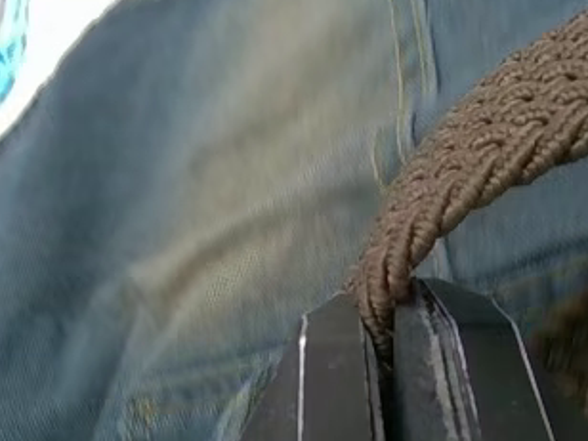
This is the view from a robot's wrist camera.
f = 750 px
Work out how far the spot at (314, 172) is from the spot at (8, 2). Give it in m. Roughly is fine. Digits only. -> 0.47
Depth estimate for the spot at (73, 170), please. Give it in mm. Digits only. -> 329
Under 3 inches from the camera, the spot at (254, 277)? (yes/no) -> no
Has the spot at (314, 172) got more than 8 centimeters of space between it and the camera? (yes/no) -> yes
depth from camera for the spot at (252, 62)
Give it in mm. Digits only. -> 271
